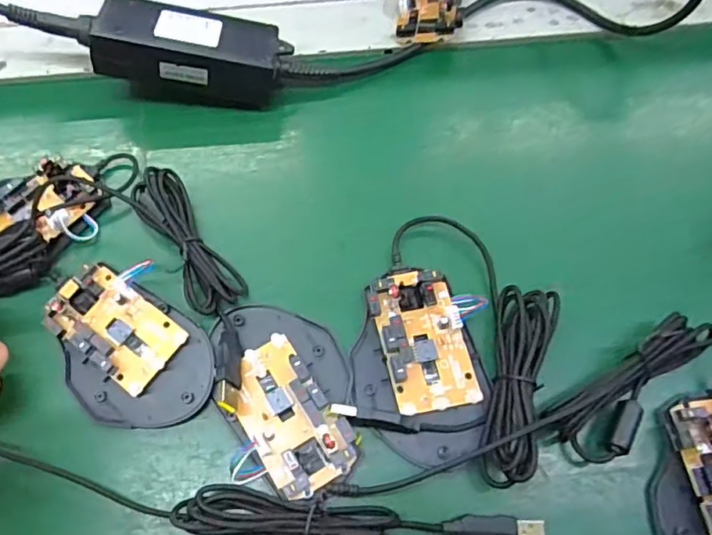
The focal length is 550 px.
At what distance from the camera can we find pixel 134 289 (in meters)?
0.302

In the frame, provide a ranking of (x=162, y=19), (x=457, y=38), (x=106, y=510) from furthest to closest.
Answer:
(x=457, y=38) → (x=162, y=19) → (x=106, y=510)

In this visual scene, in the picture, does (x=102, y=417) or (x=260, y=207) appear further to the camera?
(x=260, y=207)

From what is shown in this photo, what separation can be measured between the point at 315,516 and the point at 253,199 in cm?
19.5

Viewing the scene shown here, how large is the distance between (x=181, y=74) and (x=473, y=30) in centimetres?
21.1

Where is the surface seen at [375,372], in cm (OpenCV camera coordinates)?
(0.9, 5.8, 30.4)

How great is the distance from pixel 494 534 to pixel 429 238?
0.549 feet

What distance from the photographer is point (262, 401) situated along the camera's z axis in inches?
11.18

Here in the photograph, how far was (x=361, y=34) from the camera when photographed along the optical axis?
0.415m

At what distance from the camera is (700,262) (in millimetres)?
357

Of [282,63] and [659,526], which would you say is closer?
[659,526]

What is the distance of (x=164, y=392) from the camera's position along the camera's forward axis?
286 mm

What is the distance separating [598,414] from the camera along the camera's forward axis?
30.3cm

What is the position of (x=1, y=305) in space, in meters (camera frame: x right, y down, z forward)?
(-0.213, 0.023, 0.305)

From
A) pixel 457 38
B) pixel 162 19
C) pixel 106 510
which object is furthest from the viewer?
pixel 457 38

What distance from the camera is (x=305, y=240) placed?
351 mm

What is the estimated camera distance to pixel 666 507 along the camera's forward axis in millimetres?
286

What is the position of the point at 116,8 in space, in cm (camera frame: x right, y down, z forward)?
(-15.6, -16.5, 34.9)

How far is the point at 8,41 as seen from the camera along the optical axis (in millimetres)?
391

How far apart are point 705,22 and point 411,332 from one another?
332 mm

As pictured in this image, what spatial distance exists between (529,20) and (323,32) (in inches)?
5.84

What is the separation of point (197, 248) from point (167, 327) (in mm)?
48

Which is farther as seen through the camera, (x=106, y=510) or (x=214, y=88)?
(x=214, y=88)
